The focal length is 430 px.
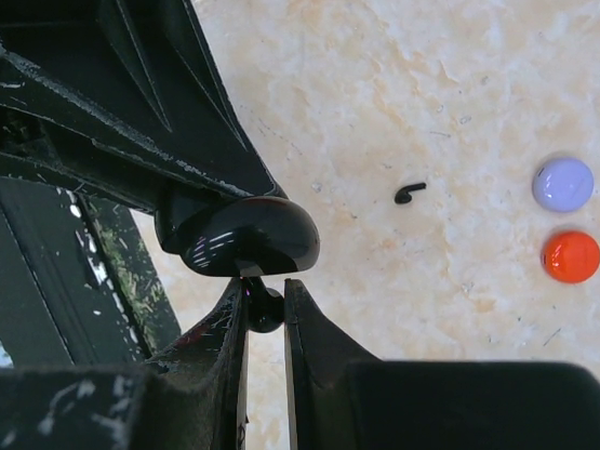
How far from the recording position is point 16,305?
0.370 meters

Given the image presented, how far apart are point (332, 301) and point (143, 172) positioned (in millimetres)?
280

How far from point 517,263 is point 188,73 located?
37.0cm

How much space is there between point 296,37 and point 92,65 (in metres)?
0.278

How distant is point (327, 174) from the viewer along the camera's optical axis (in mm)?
382

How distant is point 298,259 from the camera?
12.3 centimetres

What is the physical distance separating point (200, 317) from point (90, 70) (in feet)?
0.989

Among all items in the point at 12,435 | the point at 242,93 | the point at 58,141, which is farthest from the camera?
the point at 242,93

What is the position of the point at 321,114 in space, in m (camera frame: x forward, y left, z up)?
(0.375, -0.019, 0.098)

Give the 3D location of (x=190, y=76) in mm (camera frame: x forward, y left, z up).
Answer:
(140, 36, 50)

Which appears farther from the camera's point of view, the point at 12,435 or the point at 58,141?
the point at 58,141

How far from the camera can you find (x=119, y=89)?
12.2 centimetres

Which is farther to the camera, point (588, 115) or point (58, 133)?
point (588, 115)

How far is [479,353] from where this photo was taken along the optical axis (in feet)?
1.361

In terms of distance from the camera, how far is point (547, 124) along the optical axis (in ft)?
1.284

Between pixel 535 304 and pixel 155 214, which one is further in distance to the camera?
pixel 535 304

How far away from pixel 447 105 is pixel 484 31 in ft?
0.232

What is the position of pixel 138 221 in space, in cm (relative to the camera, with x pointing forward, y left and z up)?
(37.6, 14.5, 0.3)

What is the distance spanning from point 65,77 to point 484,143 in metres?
0.362

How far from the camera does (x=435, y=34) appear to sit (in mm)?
374

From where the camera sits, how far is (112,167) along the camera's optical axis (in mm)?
141

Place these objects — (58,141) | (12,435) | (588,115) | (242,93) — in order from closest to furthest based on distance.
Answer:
(12,435) < (58,141) < (242,93) < (588,115)

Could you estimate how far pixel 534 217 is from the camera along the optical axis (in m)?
0.402
